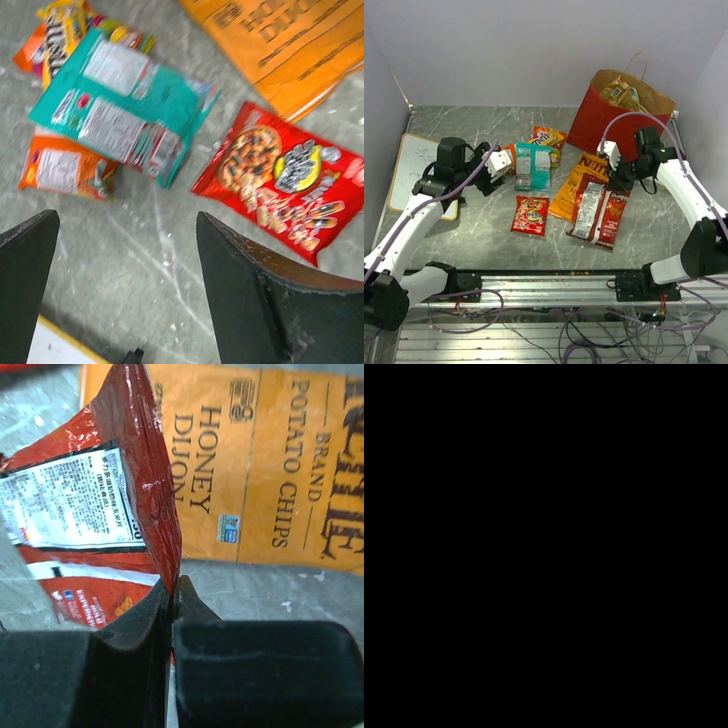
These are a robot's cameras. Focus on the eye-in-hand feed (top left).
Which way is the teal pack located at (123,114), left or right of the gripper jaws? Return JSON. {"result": "left"}
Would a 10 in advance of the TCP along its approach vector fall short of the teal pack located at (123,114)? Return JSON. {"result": false}
